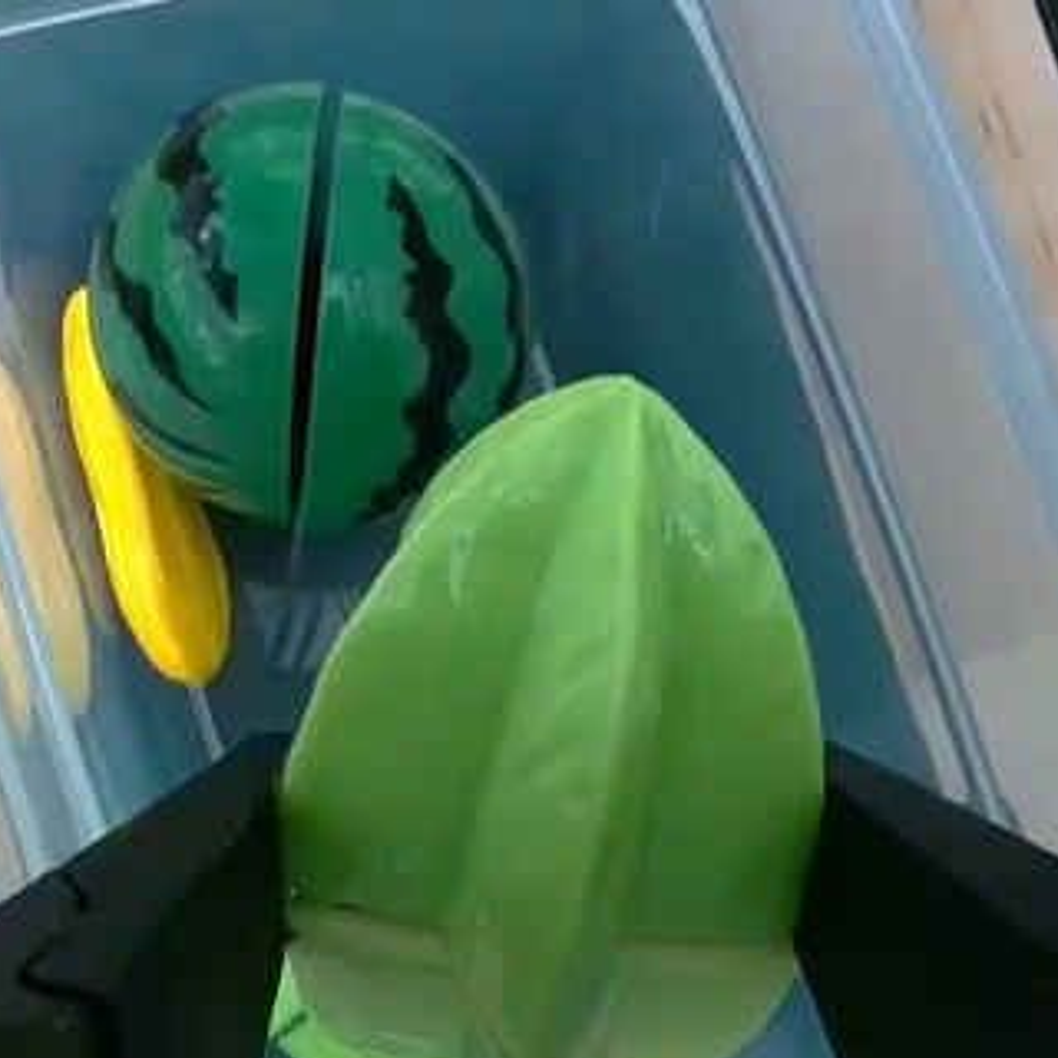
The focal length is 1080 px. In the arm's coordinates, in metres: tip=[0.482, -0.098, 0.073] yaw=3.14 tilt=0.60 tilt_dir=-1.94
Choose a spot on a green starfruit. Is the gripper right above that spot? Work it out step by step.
Green starfruit: pixel (557, 745)
Where the gripper would land: (556, 792)
Gap right in the image ≈ -0.007 m
Gap up in the image ≈ 0.003 m
Image right, in the arm's axes = (cos(yaw), sin(yaw)) = (cos(3.14), sin(3.14)) = (-1.000, 0.002)
Image up, in the arm's axes = (-sin(yaw), cos(yaw)) = (-0.002, -1.000)
Move = gap right × image right + gap up × image up = -0.007 × (-1.000, 0.002) + 0.003 × (-0.002, -1.000) = (0.007, -0.003) m
New position = tip + move = (0.482, -0.098) + (0.007, -0.003) = (0.489, -0.101) m
Distance to move = √(0.007² + (-0.003)²) = 0.008 m
Lined up (within 0.02 m)? 0.008 < 0.02, so yes
